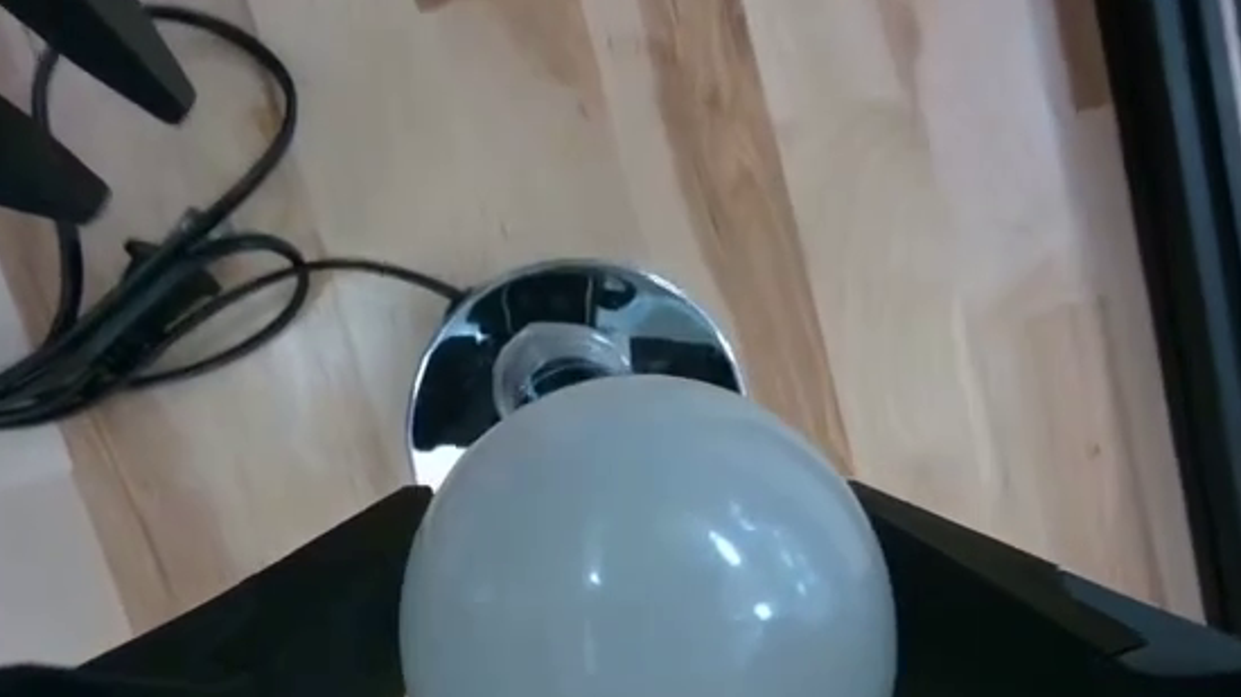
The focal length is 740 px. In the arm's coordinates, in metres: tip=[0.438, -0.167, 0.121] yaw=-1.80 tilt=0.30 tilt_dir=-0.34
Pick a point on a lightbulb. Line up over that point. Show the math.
Lightbulb: pixel (648, 580)
Where the gripper would land: (650, 516)
Error right in the image ≈ -0.005 m
Error up in the image ≈ 0.002 m
Image right, in the arm's axes = (cos(yaw), sin(yaw)) = (cos(-1.80), sin(-1.80)) = (-0.227, -0.974)
Image up, in the arm's axes = (-sin(yaw), cos(yaw)) = (0.974, -0.227)
Move = error right × image right + error up × image up = -0.005 × (-0.227, -0.974) + 0.002 × (0.974, -0.227) = (0.003, 0.004) m
Target = tip + move = (0.438, -0.167) + (0.003, 0.004) = (0.441, -0.163) m
Length of the move = √(0.003² + 0.004²) = 0.005 m
Lined up before moving (within 0.02 m)? 0.005 < 0.02, so yes
